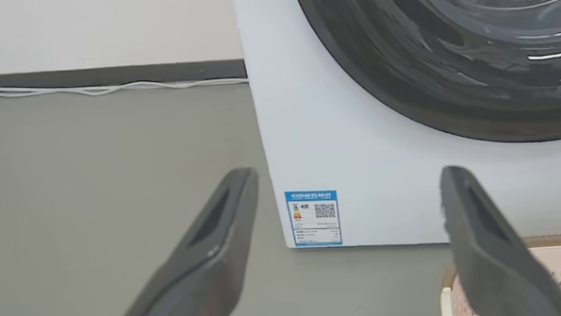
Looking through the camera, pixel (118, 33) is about 1300 mm away.
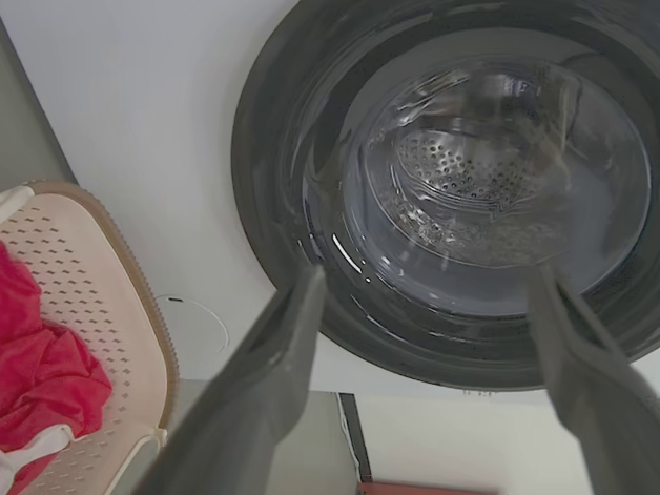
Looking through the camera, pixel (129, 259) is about 542 mm away.
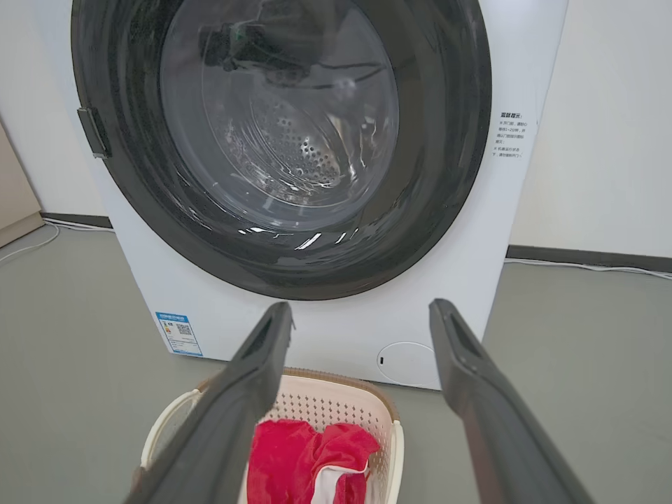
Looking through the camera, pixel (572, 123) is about 935 mm away.
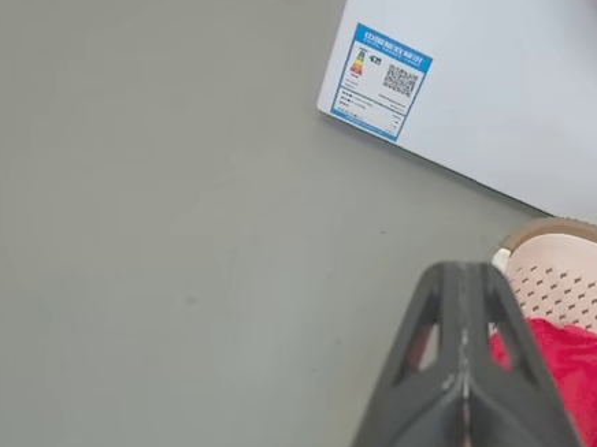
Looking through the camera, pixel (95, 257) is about 588 mm away.
